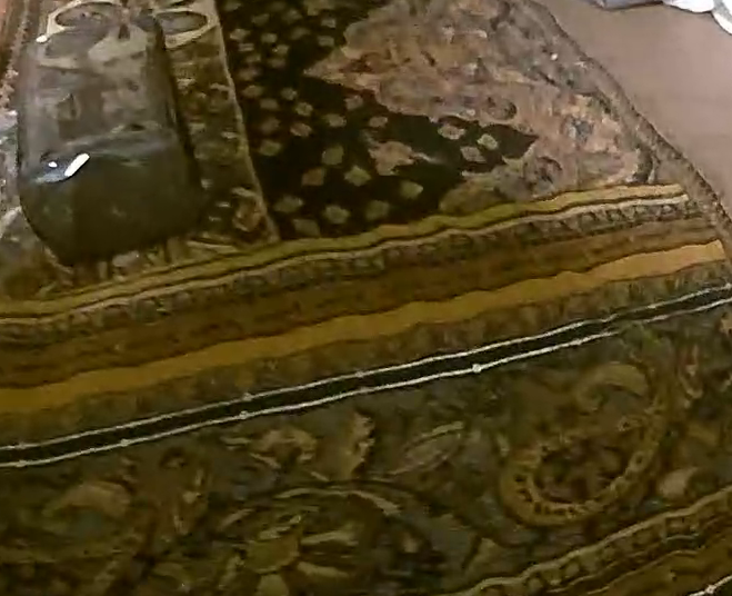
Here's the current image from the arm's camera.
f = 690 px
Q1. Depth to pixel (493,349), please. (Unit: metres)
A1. I'd say 0.220 metres.

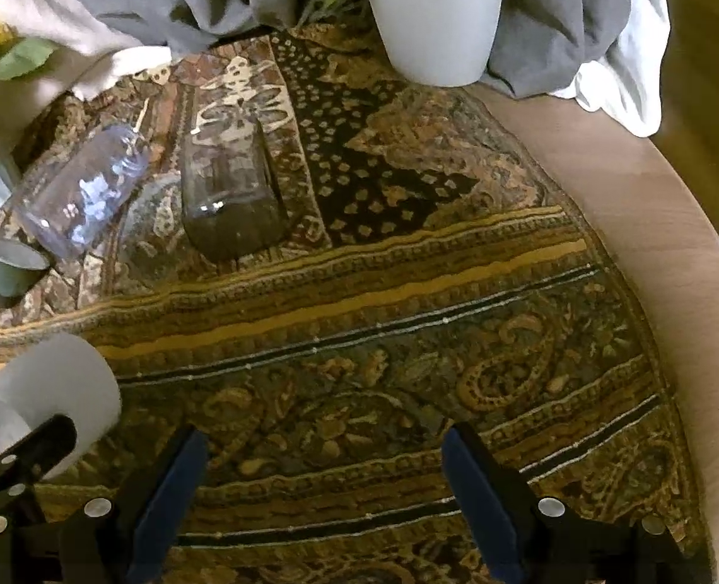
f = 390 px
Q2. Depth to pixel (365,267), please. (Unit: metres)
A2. I'd say 0.238 metres.

